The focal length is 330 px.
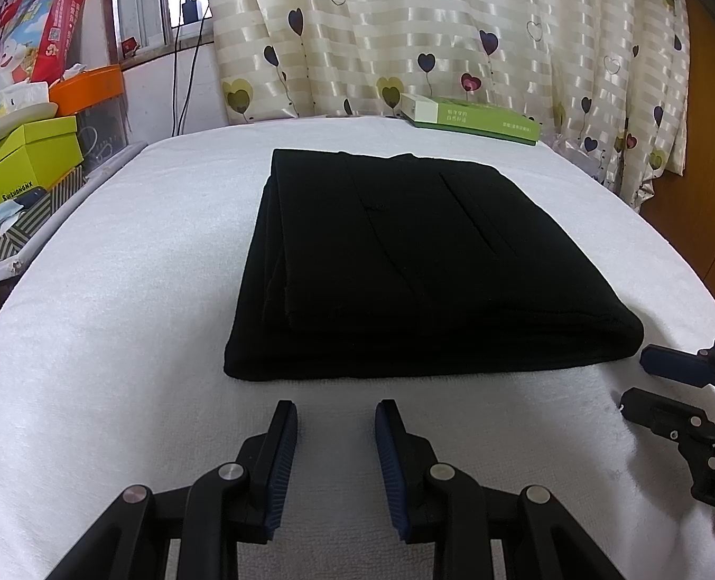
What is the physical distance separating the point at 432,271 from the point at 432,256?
13 millimetres

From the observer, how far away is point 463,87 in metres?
0.60

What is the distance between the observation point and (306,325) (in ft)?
0.38

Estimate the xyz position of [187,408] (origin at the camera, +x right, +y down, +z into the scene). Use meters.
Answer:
(-0.072, 0.049, 0.117)

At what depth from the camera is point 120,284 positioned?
17.7 cm

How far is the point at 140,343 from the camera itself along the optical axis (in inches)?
5.58

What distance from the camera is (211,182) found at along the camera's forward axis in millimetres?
295

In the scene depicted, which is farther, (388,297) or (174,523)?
(388,297)

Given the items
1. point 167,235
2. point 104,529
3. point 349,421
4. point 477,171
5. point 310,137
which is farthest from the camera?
point 310,137

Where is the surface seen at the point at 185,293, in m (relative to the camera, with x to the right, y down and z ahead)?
(-0.100, 0.000, 0.171)

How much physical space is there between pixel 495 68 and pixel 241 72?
545mm

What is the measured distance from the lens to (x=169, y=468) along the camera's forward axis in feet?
0.32

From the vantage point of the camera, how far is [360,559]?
0.08 metres

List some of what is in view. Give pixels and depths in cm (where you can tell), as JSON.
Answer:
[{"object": "white towel-covered table", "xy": [128, 291], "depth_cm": 17.2}, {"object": "heart-patterned curtain", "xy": [445, 37]}, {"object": "green flat box", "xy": [472, 119], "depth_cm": 47.1}]

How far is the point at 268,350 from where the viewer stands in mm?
126

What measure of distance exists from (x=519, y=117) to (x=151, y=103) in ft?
2.51

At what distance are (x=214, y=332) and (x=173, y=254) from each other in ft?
0.29

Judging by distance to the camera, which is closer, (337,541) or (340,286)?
(337,541)
